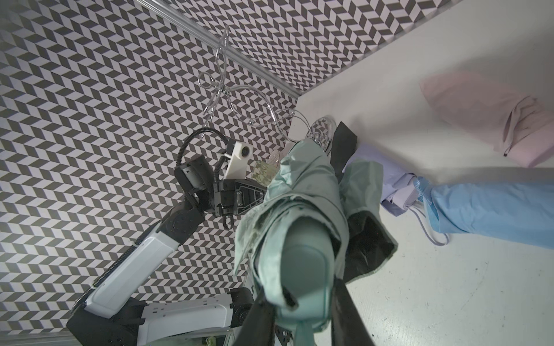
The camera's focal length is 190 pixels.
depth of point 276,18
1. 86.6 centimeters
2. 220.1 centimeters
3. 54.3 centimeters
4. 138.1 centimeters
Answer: 3
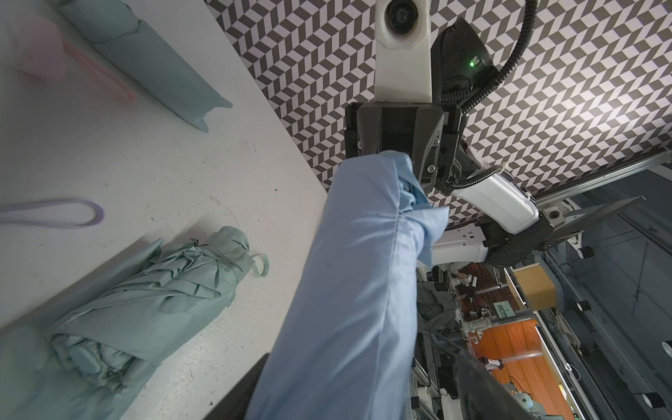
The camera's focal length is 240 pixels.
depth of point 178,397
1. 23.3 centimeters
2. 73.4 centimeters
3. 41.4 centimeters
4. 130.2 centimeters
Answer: 1
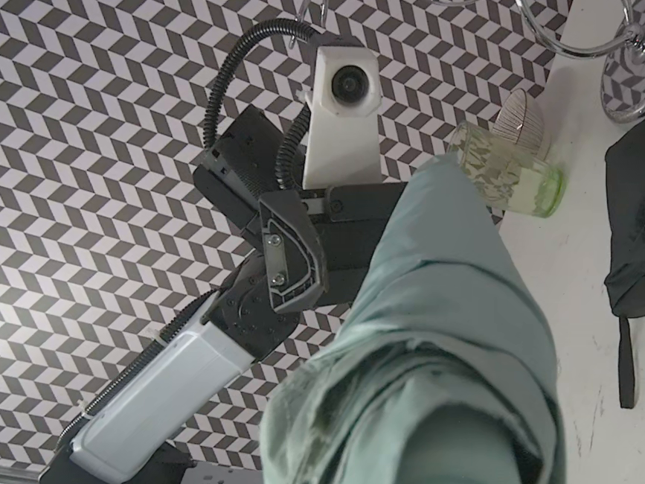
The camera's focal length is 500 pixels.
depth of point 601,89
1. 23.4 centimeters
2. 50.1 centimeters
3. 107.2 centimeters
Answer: 2
